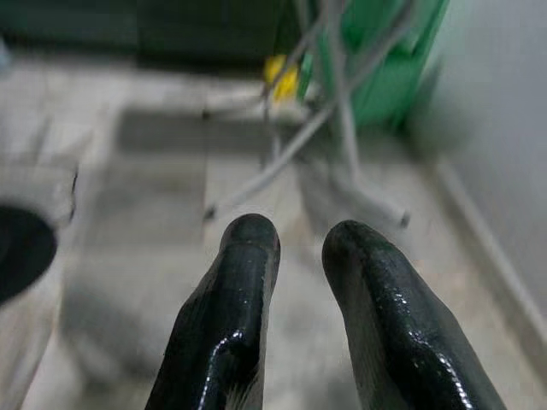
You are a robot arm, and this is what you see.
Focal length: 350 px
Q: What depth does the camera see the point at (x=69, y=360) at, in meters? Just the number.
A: 0.676
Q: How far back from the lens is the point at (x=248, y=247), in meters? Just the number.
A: 0.074
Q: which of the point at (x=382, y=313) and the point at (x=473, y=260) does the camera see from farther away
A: point at (x=473, y=260)
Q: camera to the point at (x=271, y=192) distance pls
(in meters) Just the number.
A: 1.052
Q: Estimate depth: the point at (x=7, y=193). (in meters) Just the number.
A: 0.877
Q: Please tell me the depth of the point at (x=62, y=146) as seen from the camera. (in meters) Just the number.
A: 1.014
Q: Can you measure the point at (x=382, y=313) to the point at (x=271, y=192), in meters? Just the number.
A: 0.992
